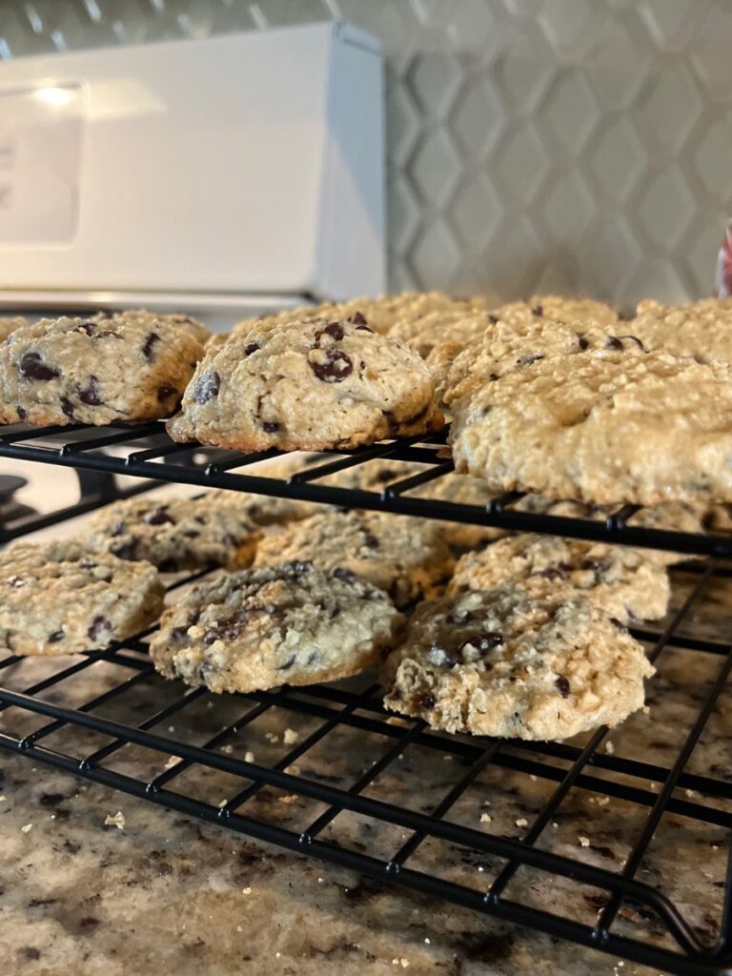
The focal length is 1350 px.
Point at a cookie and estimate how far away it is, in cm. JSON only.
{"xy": [515, 665], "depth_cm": 35.0}
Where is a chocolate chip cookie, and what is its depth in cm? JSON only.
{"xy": [307, 391], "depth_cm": 32.9}
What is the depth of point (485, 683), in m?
0.346
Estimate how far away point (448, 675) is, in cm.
35.1
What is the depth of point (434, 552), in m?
0.458
